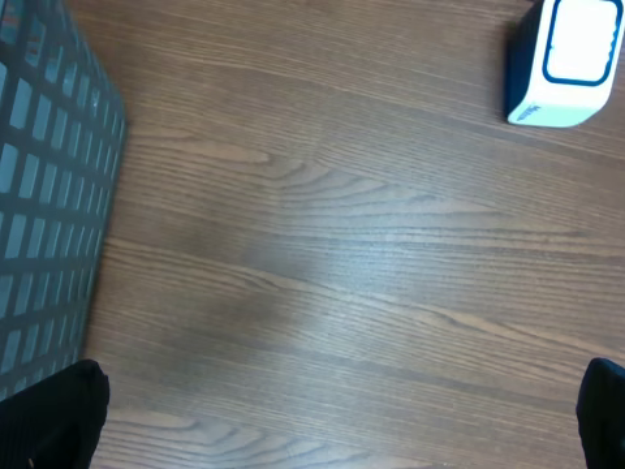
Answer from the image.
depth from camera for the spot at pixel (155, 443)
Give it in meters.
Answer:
0.432 meters
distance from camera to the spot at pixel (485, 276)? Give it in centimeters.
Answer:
46.0 centimeters
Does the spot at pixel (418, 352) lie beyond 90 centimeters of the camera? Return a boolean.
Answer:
False
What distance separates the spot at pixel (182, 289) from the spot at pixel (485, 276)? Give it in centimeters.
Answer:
32.5 centimeters
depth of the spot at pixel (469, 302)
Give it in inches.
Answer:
18.0 inches
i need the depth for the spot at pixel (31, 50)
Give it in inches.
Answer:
9.3 inches
